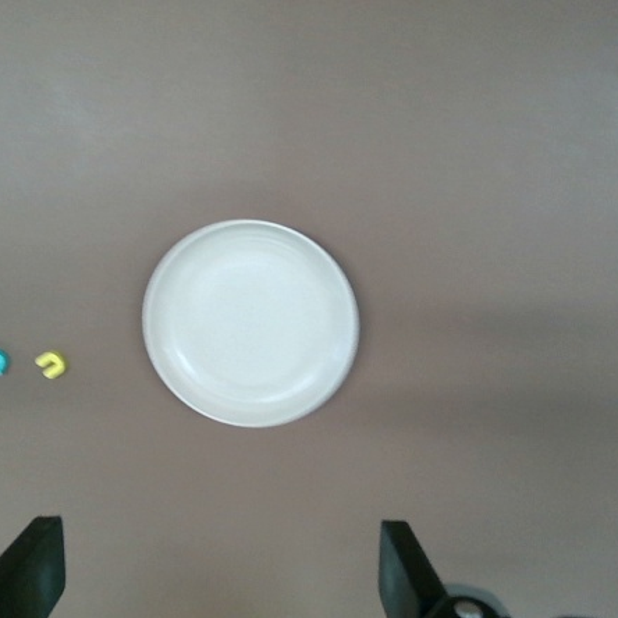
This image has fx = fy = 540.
(1) How much is the width of the plate located at (251,309)?
(a) 123 millimeters (b) 331 millimeters (c) 202 millimeters (d) 75 millimeters
Solution: (c) 202 millimeters
(2) Give me the depth of the plate located at (251,309).
(a) 314 millimeters (b) 190 millimeters (c) 115 millimeters (d) 521 millimeters
Solution: (d) 521 millimeters
